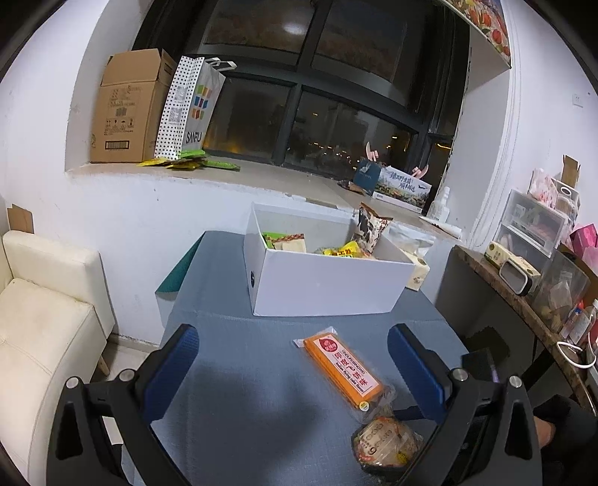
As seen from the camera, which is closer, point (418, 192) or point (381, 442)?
point (381, 442)

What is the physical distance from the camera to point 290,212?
1.604 ft

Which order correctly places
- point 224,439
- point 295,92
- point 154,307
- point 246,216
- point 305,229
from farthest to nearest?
point 295,92 > point 154,307 > point 246,216 > point 305,229 > point 224,439

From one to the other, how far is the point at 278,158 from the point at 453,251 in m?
0.863

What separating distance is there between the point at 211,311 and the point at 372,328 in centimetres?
27.7

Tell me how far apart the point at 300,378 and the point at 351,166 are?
106.4 centimetres

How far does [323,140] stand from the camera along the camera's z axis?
100.4 cm

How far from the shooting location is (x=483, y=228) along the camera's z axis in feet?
2.291

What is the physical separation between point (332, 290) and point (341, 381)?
0.145 metres

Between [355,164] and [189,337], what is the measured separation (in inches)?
45.98

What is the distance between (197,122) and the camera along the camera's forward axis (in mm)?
739

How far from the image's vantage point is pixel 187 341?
95mm

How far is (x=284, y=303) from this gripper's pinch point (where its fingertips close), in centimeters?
21.9

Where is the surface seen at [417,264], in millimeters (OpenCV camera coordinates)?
(305, 14, 516)

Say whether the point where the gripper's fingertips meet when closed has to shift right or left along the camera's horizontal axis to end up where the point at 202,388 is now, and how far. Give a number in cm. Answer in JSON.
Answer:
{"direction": "left", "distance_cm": 10.5}

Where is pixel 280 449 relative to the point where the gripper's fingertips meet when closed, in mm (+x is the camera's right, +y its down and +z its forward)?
(-15, 161, 46)

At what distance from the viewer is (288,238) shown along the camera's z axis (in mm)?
404

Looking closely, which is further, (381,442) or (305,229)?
(305,229)

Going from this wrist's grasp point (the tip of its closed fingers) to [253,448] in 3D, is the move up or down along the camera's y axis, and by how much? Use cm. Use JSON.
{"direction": "down", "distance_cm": 15.7}

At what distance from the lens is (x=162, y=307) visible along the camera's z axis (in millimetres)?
653

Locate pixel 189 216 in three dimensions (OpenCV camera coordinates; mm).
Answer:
(-271, -110, 543)

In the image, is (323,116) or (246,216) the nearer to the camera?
(246,216)

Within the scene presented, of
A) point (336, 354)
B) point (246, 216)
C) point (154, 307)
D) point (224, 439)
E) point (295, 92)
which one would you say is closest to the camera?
point (224, 439)

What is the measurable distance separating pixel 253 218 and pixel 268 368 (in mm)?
260

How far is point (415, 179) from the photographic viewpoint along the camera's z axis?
0.889 meters

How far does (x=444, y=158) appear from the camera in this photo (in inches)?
35.33

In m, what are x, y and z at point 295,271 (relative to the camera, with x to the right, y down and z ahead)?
(0.001, 0.018, 0.319)
